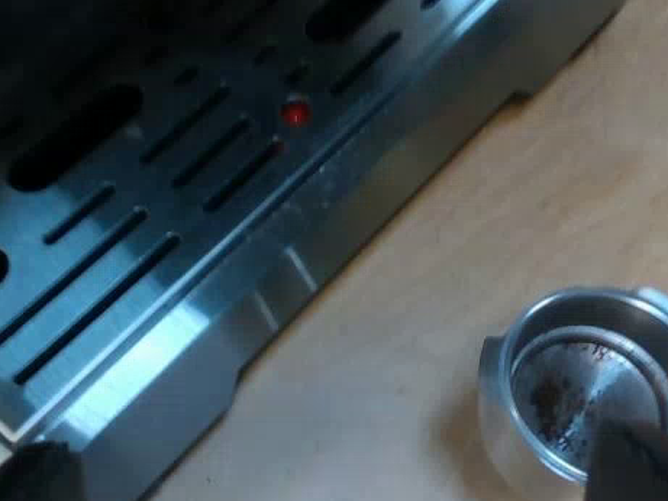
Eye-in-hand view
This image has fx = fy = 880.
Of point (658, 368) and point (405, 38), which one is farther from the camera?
point (405, 38)
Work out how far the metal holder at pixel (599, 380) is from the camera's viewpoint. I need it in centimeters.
26
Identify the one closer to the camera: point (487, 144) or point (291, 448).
point (291, 448)
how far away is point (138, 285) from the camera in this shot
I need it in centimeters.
27
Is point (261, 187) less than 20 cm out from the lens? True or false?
False
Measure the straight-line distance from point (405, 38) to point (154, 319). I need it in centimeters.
13
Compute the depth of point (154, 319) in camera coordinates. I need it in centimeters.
27
